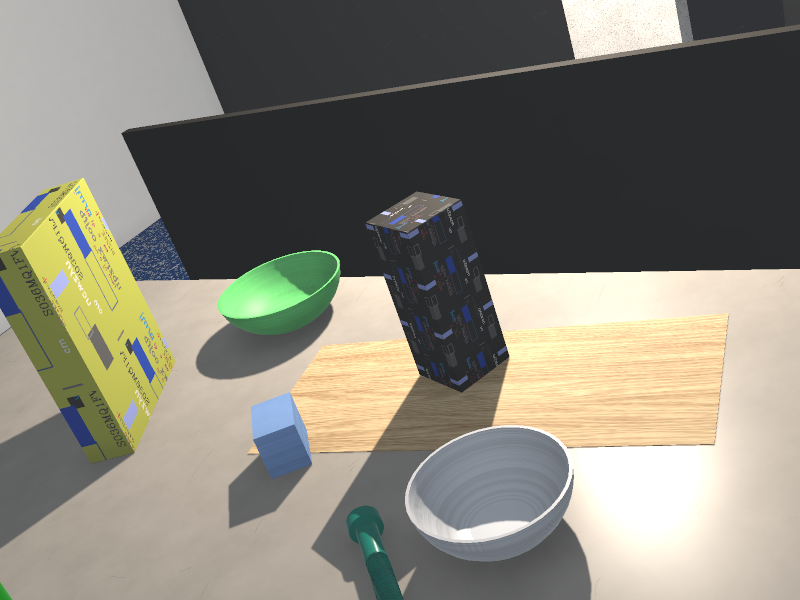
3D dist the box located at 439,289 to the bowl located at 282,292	42 cm.
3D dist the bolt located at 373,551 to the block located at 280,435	20 cm.
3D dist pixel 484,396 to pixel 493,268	57 cm.
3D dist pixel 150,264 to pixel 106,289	253 cm.
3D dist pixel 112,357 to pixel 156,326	14 cm.
